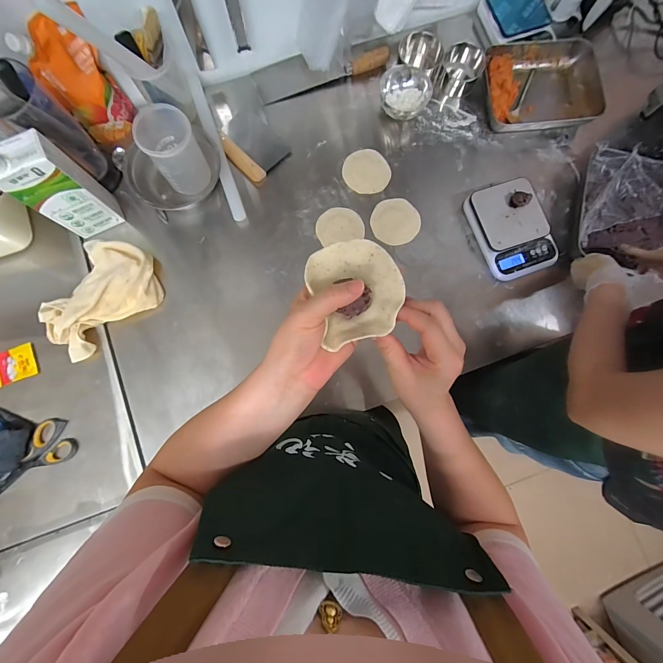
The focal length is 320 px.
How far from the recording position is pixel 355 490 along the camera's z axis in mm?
297

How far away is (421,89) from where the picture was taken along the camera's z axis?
0.674 meters

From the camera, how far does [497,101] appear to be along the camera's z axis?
68.2 centimetres

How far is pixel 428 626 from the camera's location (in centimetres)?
20.8

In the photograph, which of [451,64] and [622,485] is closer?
[622,485]

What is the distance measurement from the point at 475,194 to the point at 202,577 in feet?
2.495

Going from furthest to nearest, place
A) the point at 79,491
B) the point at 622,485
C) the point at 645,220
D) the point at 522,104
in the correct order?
the point at 522,104 > the point at 645,220 > the point at 79,491 > the point at 622,485

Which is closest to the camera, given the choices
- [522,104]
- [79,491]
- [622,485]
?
[622,485]

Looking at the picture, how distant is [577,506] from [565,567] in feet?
0.852

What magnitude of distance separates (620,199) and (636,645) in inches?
61.58

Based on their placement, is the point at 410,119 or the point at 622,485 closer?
the point at 622,485

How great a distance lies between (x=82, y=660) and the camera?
160mm

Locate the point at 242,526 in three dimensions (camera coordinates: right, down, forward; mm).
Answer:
(-67, 148, 238)

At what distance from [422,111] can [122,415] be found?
909mm

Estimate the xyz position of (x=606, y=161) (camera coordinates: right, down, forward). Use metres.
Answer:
(0.595, -0.368, 0.681)

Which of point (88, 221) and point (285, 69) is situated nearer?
point (88, 221)

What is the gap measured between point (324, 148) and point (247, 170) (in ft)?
0.583

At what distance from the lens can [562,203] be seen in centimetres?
70.2

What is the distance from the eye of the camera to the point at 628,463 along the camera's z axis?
0.451 m

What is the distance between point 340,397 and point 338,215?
0.388 metres

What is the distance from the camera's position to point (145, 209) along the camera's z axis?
78.9 cm

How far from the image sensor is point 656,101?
0.685m

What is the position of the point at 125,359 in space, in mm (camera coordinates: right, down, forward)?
(-421, 58, 645)
